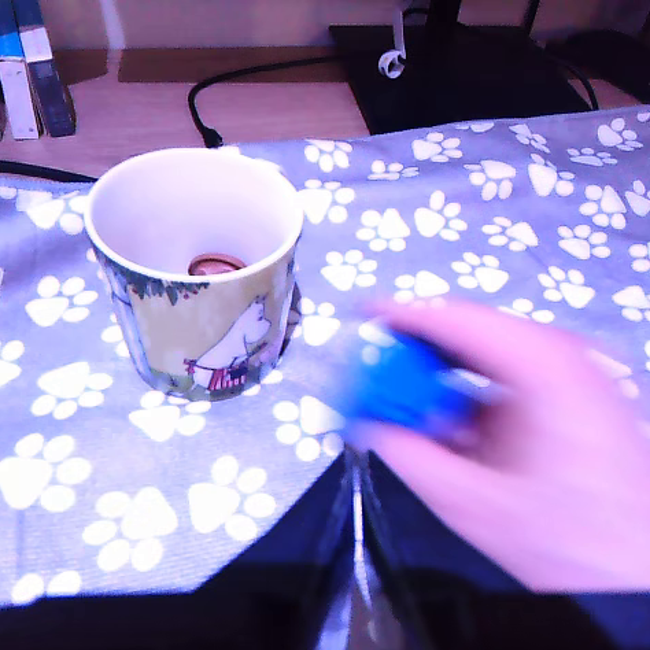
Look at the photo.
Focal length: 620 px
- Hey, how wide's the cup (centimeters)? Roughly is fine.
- 7 cm, roughly.
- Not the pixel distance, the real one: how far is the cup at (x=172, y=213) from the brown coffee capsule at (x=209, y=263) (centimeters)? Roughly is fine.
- ~3 cm
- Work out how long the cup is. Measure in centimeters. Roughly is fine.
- Roughly 11 cm at its longest.
